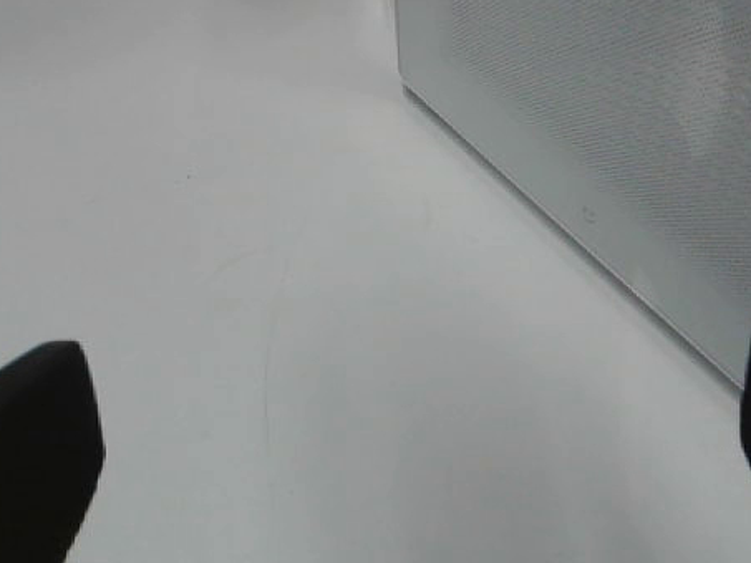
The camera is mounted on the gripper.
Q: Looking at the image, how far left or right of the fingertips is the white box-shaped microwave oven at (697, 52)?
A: right by 10.9 centimetres
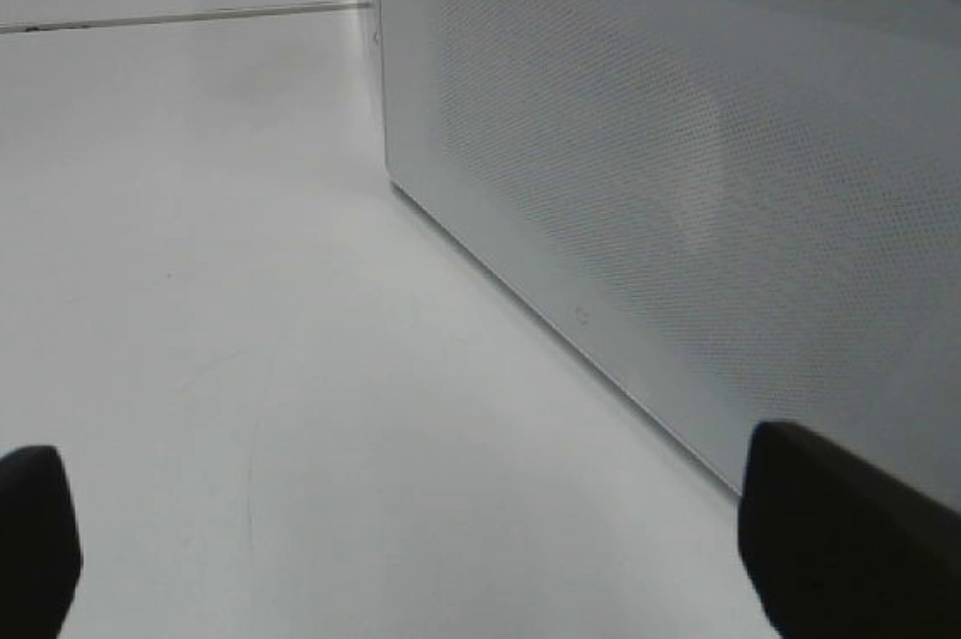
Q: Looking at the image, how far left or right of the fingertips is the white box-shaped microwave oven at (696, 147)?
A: right by 11.0 centimetres
